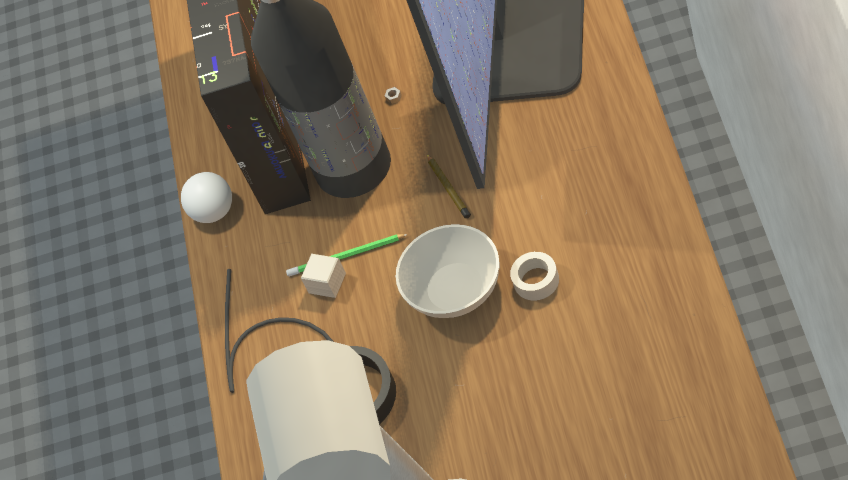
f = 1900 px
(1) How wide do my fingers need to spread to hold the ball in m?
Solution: 0.05 m
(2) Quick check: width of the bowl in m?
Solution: 0.11 m
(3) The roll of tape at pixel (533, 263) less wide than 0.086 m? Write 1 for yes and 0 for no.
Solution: 1
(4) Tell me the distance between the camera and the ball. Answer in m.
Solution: 2.08 m
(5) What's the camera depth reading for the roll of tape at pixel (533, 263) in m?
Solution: 1.98 m
